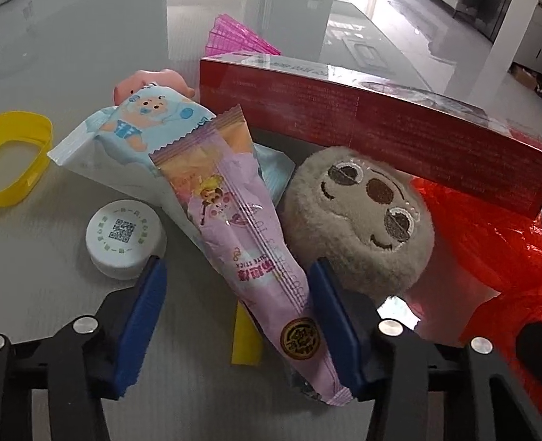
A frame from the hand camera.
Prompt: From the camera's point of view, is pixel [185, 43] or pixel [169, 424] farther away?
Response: pixel [185, 43]

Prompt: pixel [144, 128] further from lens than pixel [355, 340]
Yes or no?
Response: yes

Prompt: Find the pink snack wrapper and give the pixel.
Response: [244, 246]

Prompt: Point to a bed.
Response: No bed in view, so I can't say.

